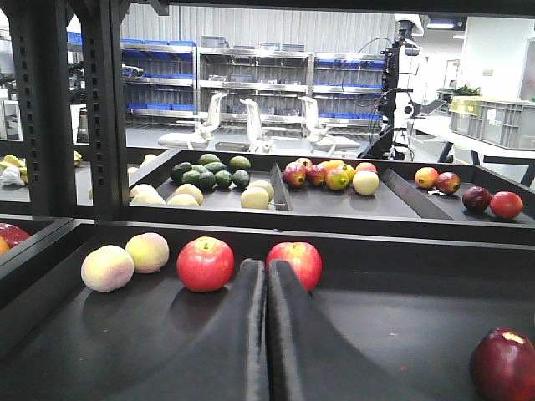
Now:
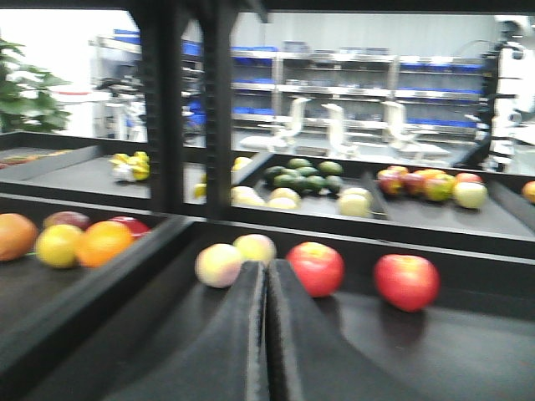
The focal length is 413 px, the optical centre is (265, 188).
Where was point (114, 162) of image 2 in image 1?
[4, 164]
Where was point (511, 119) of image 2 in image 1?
[406, 111]
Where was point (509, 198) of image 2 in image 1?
[399, 183]
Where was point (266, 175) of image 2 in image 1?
[172, 172]
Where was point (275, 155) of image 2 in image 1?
[183, 151]
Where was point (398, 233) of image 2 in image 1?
[293, 222]
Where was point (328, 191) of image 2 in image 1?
[235, 185]
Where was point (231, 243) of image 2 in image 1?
[123, 244]
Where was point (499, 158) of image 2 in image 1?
[398, 147]
